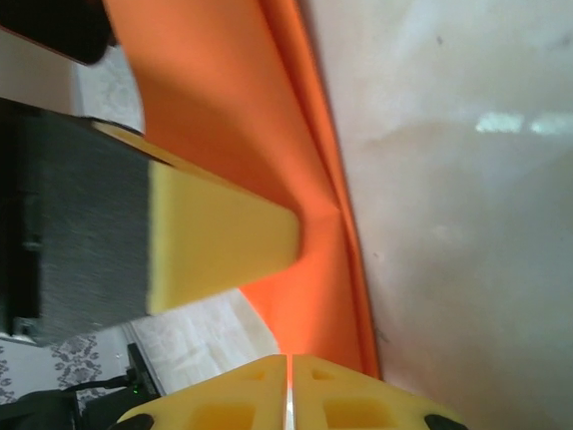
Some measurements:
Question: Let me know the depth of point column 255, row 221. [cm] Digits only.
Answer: 9.6

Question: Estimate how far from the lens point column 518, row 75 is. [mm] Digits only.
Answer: 61

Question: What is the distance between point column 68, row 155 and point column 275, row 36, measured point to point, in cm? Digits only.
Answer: 5.9

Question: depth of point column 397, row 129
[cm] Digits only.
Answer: 8.3

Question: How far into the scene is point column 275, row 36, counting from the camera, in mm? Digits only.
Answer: 104

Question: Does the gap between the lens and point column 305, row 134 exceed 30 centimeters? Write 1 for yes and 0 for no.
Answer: 0

